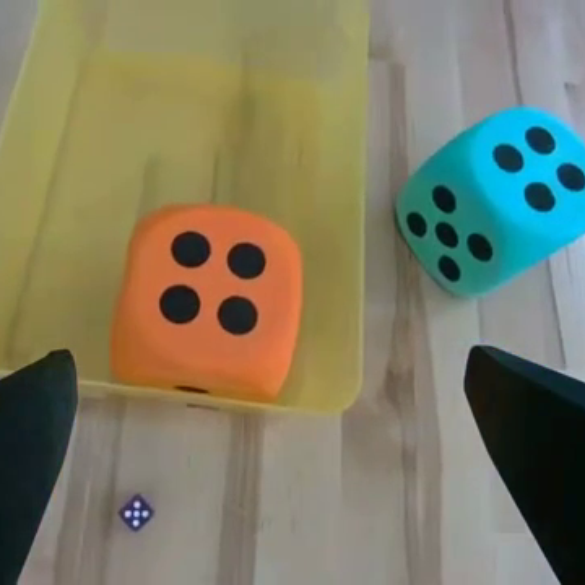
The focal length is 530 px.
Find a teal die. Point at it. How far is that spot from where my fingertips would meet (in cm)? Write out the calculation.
Where the fingertips would meet: pixel (283, 383), depth ≈ 10.9 cm
Teal die: pixel (499, 200), depth ≈ 26.9 cm
Ahead = object depth − fingertip depth = 26.9 − 10.9 = 16.0 cm
Right of the fingertips ≈ 12.6 cm
Down from the fingertips ≈ -6.5 cm
Total distance = √(ahead² + right² + down²) = √(16.0² + 12.6² + (-6.5)²) = 21.4 cm
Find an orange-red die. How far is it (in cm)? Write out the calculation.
Position in the image: (203, 304)
Edges: (197, 389), (223, 207)
Span in the image = √((223 − 197)² + (389 − 207)²) = 184 px
Real span ≈ 8.2 cm
Depth = focal length × real span / span in the image = 530 × 8.2 / 184 = 23.6 cm
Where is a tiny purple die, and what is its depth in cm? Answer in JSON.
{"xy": [137, 515], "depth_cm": 26.6}
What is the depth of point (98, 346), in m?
0.296
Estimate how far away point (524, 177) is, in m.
0.275
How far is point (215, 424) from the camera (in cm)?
29.2
